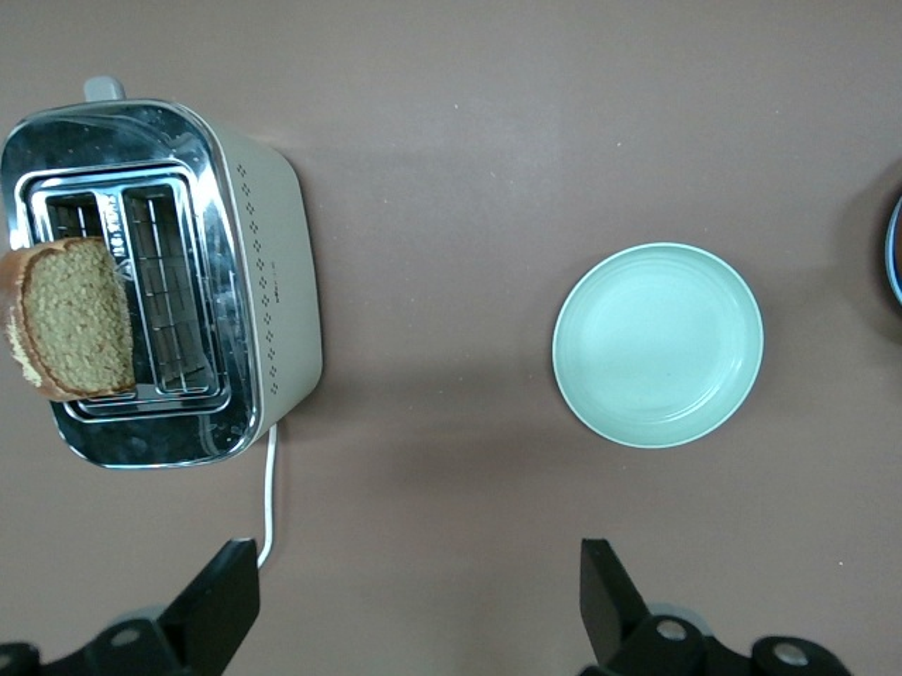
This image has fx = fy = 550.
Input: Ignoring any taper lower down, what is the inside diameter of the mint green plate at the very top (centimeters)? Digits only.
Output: 19
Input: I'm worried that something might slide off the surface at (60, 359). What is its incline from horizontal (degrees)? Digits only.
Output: 81
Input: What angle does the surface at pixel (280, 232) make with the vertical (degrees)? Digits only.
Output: 0
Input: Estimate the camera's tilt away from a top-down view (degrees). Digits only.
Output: 10
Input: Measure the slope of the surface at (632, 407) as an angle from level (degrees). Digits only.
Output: 7
